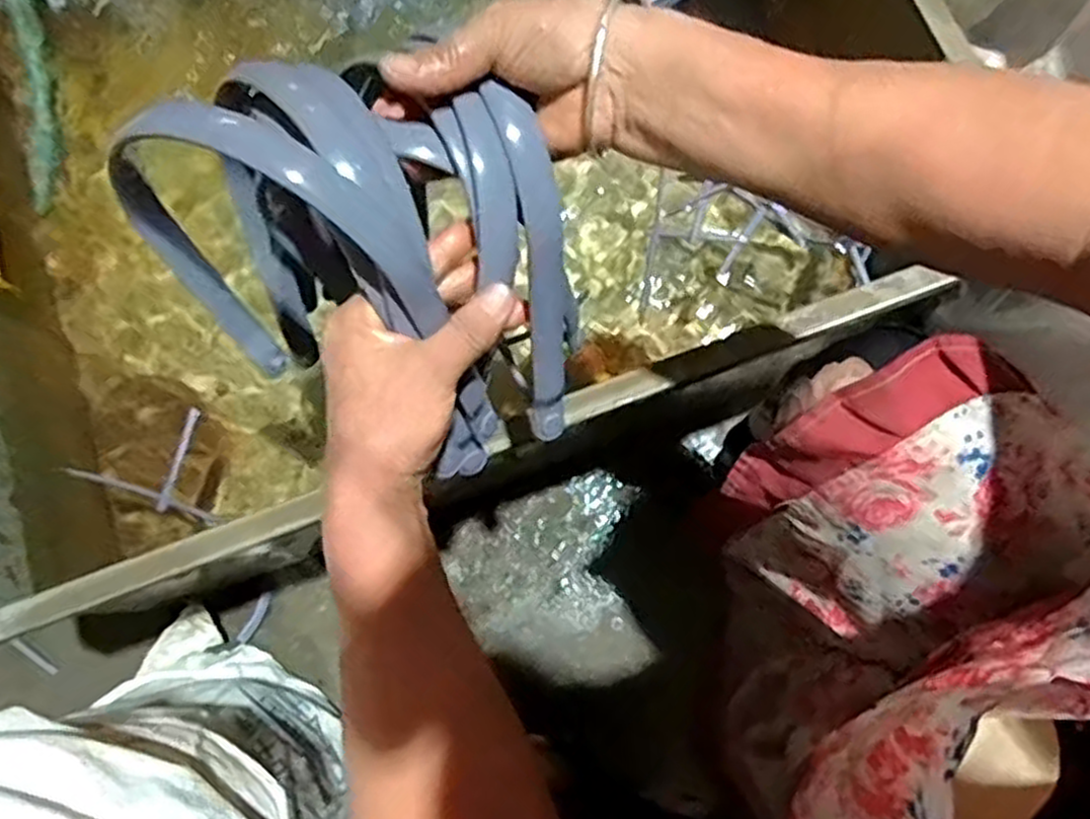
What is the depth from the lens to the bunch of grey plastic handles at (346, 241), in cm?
39.8
